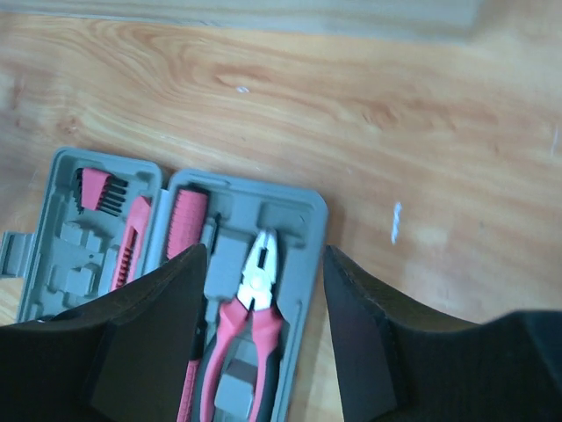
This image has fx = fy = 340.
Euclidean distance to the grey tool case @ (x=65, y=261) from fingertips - 9.5 inches
